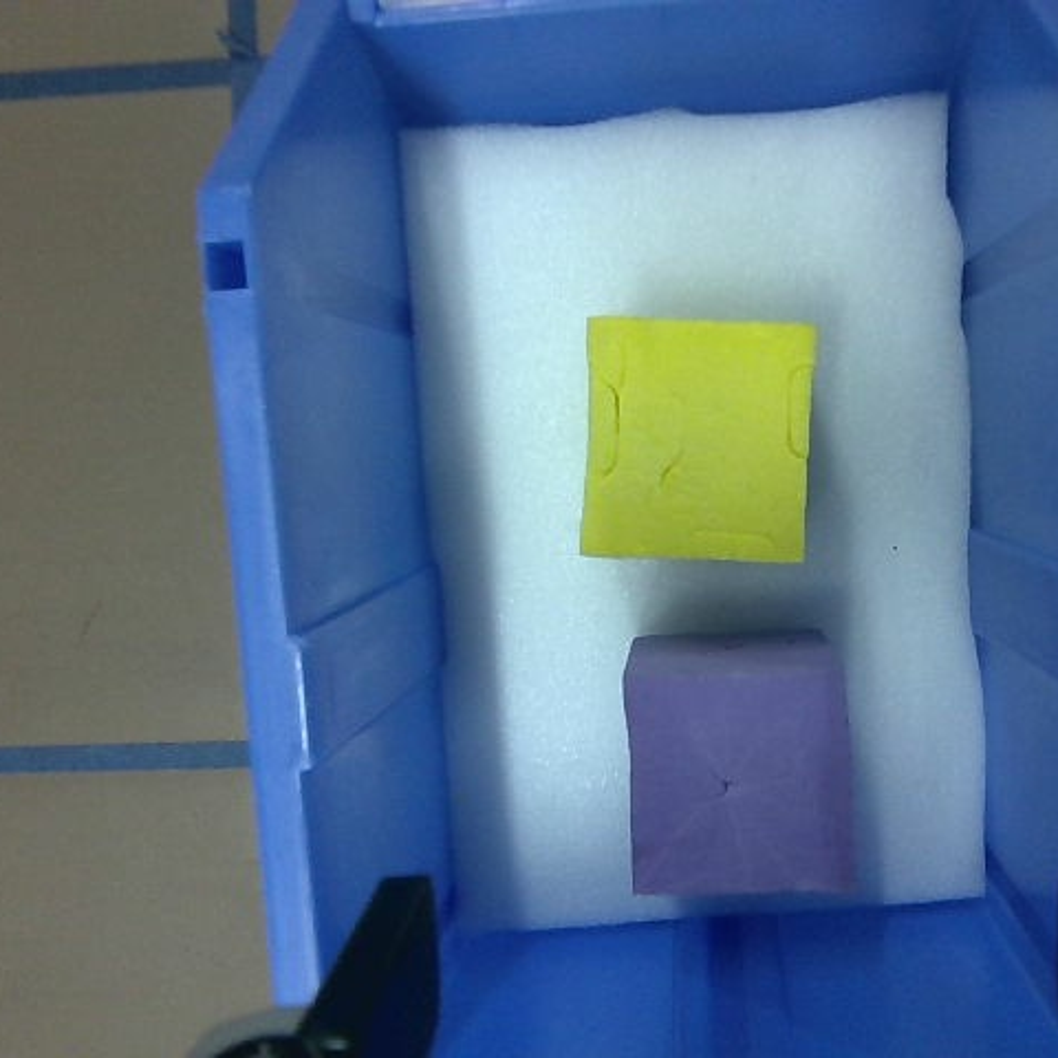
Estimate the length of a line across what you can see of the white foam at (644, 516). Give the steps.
Physical size ≈ 16.9 cm
Opposite edges: (435, 531), (965, 494)
Size in the image = sqrt((965 - 435)^2 + (531 - 494)^2) = 531 px
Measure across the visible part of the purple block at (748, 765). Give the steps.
Physical size ≈ 6.0 cm
Opposite edges: (630, 768), (848, 763)
Size in the image = sqrt((848 - 630)^2 + (768 - 763)^2) = 218 px
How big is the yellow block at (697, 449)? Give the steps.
Physical size ≈ 6.4 cm
Opposite edges: (694, 558), (702, 320)
Size in the image = sqrt((702 - 694)^2 + (558 - 320)^2) = 238 px
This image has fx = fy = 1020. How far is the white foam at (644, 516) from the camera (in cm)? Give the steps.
Depth = focal length * physical size / size in the image = 1020 * 16.9 / 531 = 32.5 cm
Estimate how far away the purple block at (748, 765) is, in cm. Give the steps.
Depth = focal length * physical size / size in the image = 1020 * 6.0 / 218 = 28.1 cm
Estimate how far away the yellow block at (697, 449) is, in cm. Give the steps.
Depth = focal length * physical size / size in the image = 1020 * 6.4 / 238 = 27.4 cm
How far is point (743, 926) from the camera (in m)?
0.346
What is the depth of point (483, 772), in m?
0.340
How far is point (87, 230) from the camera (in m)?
0.347
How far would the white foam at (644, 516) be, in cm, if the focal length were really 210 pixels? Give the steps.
Depth = focal length * physical size / size in the image = 210 * 16.9 / 531 = 6.7 cm
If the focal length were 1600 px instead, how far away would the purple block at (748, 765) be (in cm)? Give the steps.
Depth = focal length * physical size / size in the image = 1600 * 6.0 / 218 = 44.0 cm
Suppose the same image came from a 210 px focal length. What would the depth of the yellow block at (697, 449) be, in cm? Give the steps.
Depth = focal length * physical size / size in the image = 210 * 6.4 / 238 = 5.6 cm
